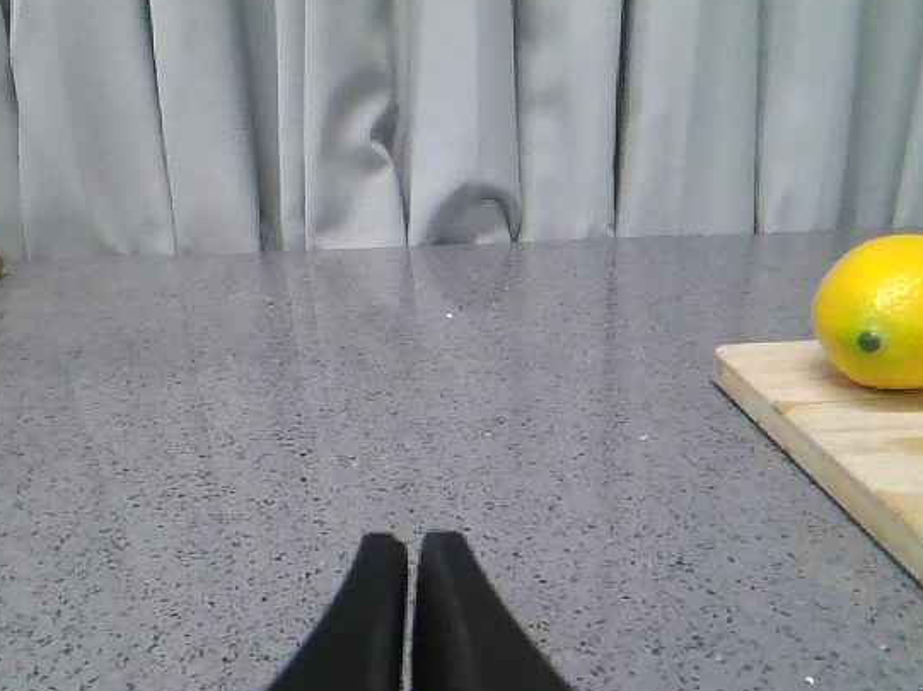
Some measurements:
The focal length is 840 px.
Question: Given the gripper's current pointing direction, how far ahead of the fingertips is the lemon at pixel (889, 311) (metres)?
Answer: 0.212 metres

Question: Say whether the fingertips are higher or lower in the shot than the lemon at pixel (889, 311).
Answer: lower

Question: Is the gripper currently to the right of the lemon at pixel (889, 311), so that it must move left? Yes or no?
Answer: no

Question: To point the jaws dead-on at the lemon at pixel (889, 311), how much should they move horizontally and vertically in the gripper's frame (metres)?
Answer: right by 0.187 metres and down by 0.028 metres

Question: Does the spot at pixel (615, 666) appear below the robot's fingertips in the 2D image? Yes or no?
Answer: yes

